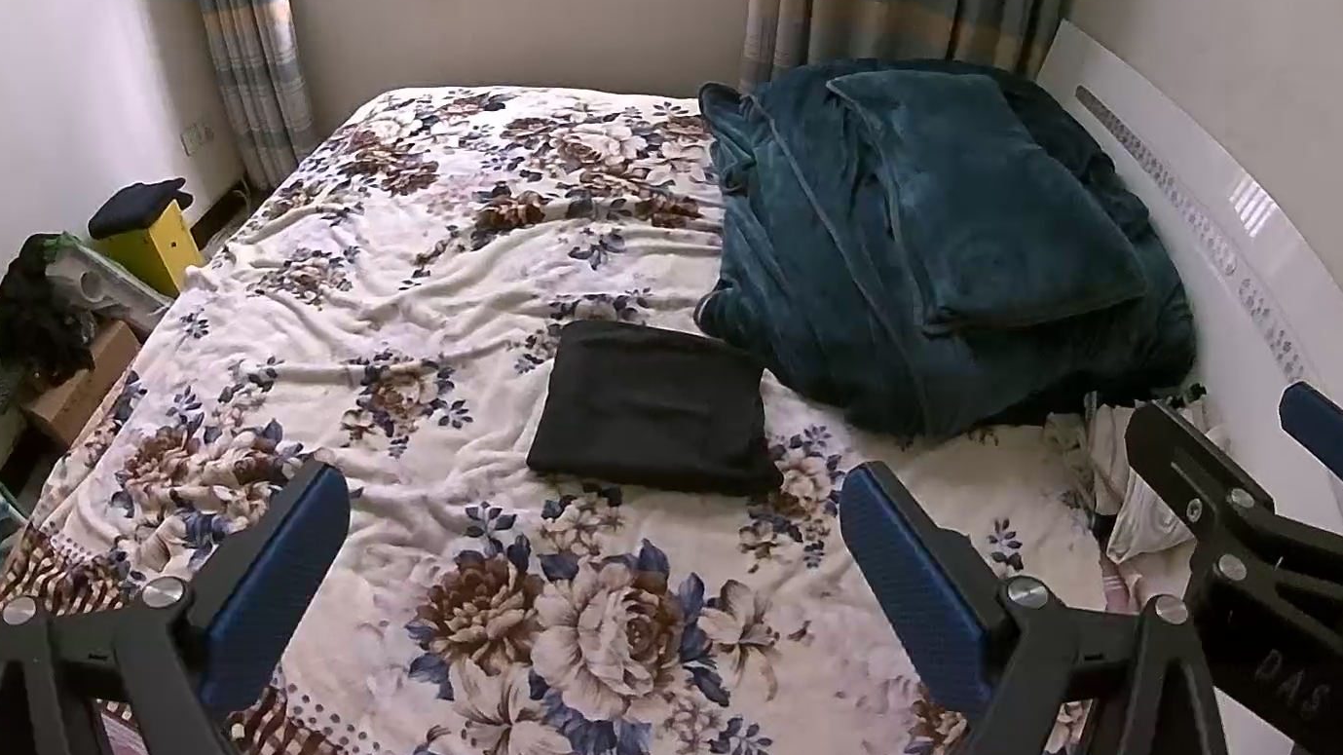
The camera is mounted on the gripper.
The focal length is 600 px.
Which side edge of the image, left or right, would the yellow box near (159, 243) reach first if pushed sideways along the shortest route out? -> Left
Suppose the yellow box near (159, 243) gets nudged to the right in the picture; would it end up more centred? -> Yes
